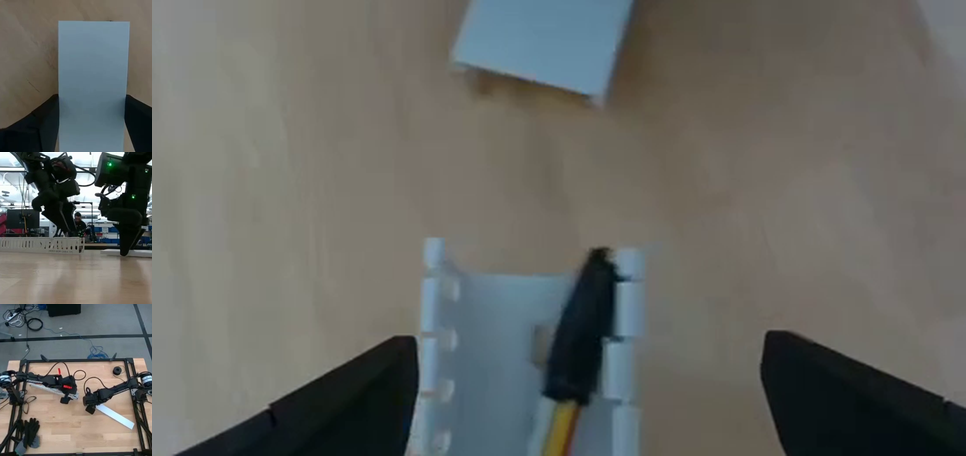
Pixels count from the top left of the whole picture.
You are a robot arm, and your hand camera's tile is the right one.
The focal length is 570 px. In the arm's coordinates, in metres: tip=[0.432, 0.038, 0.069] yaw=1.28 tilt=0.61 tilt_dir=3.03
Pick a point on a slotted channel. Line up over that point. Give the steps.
Slotted channel: at (481, 451)
Spot straight below the gripper: (598, 377)
Offset right in the picture ≈ -0.036 m
Offset up in the picture ≈ -0.021 m
Picture right, in the arm's axes = (cos(yaw), sin(yaw)) = (cos(1.28), sin(1.28)) = (0.287, 0.958)
Picture up, in the arm's axes = (-sin(yaw), cos(yaw)) = (-0.958, 0.287)
Move = offset right × picture right + offset up × picture up = -0.036 × (0.287, 0.958) + (-0.021) × (-0.958, 0.287) = (0.010, -0.041) m
Goal = tip + move = (0.432, 0.038) + (0.010, -0.041) = (0.442, -0.003) m
Length of the move = √(0.010² + (-0.041)²) = 0.042 m
Lined up before the move (within 0.02 m)? 0.042 ≥ 0.02, so no
